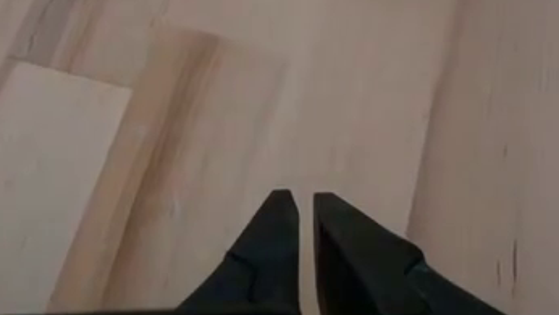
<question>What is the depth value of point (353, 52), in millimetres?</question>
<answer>172 millimetres.</answer>
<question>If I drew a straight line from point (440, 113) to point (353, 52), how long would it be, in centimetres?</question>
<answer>3.4 centimetres.</answer>
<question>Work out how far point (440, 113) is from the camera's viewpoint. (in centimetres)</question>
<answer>16.6 centimetres.</answer>
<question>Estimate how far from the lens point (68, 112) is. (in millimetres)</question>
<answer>167 millimetres.</answer>
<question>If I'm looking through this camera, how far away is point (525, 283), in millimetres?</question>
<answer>151 millimetres.</answer>
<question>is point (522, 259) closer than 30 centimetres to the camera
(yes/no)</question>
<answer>Yes.</answer>
